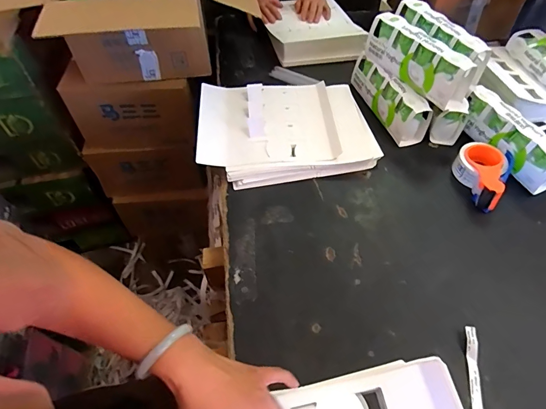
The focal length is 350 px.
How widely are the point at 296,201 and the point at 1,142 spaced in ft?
3.111

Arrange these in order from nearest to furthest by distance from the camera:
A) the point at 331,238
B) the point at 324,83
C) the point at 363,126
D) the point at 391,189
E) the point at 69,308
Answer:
the point at 69,308 → the point at 331,238 → the point at 391,189 → the point at 363,126 → the point at 324,83

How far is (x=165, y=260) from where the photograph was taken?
156.6cm

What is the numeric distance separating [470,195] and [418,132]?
18.9 centimetres

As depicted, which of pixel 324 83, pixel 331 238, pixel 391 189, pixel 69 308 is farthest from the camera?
pixel 324 83

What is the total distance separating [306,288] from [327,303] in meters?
0.043

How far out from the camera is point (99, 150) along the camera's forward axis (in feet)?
3.560

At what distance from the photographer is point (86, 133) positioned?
41.08 inches

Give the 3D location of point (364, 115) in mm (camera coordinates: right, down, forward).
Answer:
(226, -218, 850)

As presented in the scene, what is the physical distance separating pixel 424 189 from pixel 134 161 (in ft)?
2.800

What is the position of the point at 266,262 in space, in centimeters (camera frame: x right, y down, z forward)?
(-1.1, 10.5, 64.2)

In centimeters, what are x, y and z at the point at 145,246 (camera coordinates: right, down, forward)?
(-54.3, 18.1, 158.2)

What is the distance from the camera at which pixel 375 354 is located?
21.27 inches

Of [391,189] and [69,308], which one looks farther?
[391,189]

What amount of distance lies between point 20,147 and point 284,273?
98.1 centimetres

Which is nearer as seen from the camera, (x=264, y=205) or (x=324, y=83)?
(x=264, y=205)

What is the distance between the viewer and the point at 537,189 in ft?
2.367

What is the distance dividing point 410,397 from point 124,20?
0.804 metres

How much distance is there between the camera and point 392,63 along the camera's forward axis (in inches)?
31.91

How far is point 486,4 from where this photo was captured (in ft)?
3.257

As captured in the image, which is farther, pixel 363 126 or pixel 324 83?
pixel 324 83

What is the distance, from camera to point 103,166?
3.700 feet

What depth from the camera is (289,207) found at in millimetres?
710
